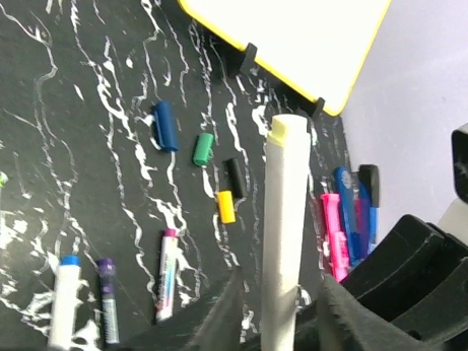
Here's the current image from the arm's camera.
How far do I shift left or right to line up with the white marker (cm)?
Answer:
Right by 0.3 centimeters.
